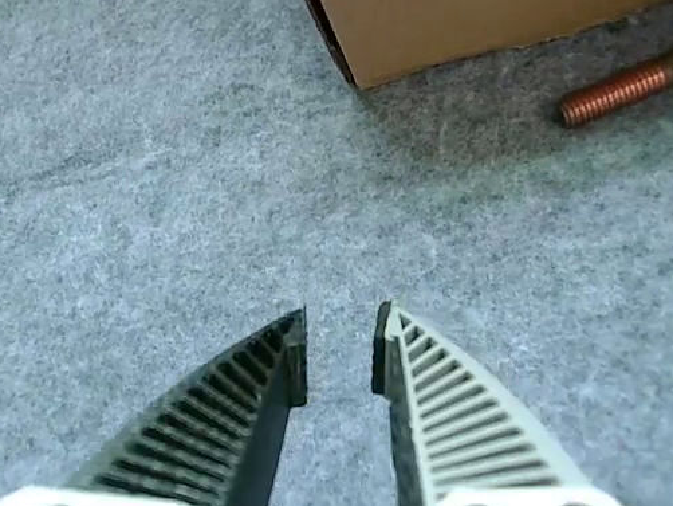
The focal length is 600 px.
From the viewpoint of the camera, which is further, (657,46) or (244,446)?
(657,46)

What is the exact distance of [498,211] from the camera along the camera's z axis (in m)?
0.17

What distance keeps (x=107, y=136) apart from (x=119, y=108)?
0.037 feet

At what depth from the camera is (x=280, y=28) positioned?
0.675 ft

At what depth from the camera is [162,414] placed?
0.10m

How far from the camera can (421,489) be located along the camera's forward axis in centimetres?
8.5

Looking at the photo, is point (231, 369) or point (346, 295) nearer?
point (231, 369)

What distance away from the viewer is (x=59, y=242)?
205 mm

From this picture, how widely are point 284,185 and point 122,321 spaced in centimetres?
6.5

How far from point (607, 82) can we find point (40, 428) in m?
0.19

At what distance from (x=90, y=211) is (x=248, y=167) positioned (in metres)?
0.06

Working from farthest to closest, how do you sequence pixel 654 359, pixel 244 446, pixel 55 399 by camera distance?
pixel 55 399
pixel 654 359
pixel 244 446

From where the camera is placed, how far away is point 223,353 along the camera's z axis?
113 millimetres

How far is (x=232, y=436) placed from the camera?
0.09 metres

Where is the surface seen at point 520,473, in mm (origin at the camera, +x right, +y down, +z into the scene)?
(26, 31, 87)

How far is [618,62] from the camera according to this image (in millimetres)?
169

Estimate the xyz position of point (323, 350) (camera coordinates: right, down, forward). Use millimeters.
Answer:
(-4, 27, 168)

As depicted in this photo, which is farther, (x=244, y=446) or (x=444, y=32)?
(x=444, y=32)

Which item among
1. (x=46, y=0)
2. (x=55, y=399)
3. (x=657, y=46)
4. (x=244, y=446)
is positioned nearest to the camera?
(x=244, y=446)

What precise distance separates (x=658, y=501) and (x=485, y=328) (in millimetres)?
53

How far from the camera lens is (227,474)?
8.7 cm

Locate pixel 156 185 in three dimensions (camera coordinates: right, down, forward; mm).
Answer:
(-60, -22, 200)
